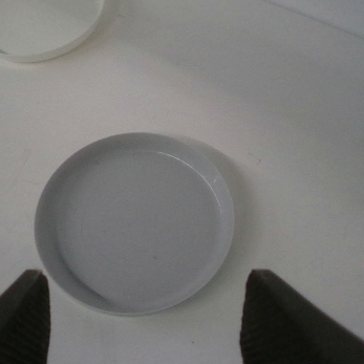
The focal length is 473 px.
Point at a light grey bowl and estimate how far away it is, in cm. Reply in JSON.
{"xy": [134, 223], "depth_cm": 44.4}
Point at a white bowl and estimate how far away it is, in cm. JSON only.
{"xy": [36, 20], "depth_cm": 62.0}
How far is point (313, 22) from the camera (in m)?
0.553
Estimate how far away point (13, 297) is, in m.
0.098
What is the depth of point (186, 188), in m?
0.457
